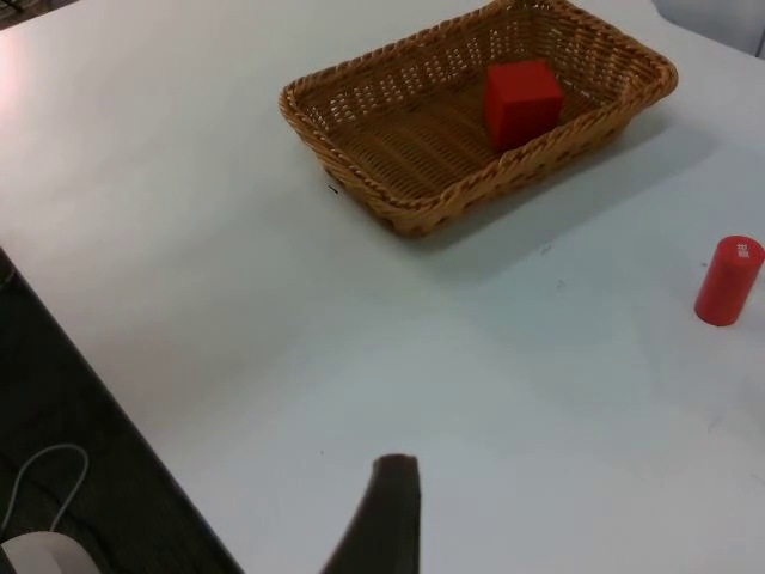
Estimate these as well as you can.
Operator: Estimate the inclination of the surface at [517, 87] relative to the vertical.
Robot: about 88°
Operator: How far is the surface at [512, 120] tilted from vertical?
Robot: about 5°
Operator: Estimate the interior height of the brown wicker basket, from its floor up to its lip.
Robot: about 53 mm
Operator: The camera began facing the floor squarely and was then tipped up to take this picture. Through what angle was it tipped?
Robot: about 44°
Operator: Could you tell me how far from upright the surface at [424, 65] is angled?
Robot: about 17°
